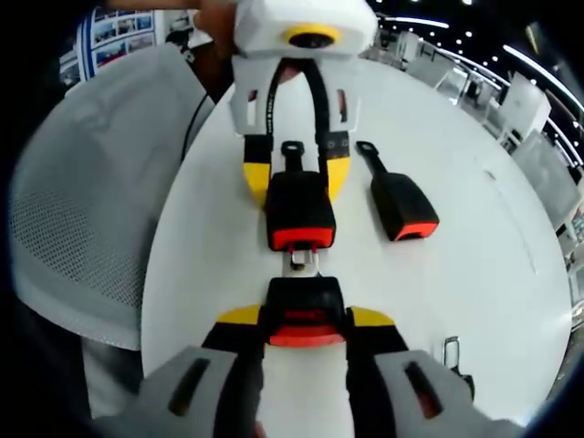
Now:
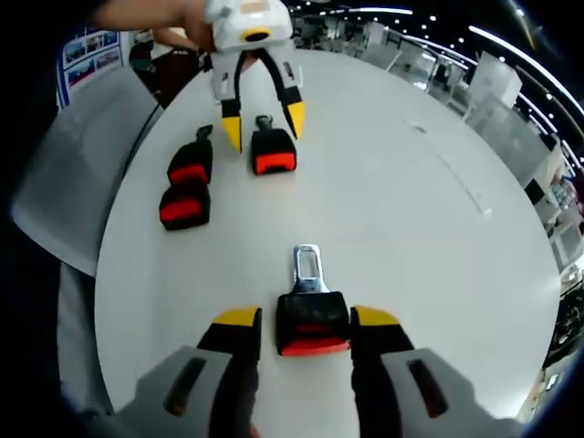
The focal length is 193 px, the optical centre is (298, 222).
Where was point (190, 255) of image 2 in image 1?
[319, 358]
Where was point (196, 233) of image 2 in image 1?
hidden
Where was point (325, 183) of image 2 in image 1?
[448, 255]
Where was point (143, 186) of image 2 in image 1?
[206, 225]
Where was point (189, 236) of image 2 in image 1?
hidden
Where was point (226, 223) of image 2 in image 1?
hidden
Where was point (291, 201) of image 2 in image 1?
[426, 280]
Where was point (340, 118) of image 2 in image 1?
[434, 158]
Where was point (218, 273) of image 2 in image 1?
hidden
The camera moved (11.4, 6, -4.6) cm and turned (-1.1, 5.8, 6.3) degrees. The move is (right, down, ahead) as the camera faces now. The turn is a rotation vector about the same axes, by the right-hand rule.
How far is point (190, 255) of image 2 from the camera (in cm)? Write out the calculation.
Match in image 1: (319, 358)
Lens distortion: too large to triangulate
Depth ~ 15.8 cm
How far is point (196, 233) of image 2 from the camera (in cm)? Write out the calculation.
Match in image 1: hidden, so can't triangulate
Depth ~ 17.1 cm
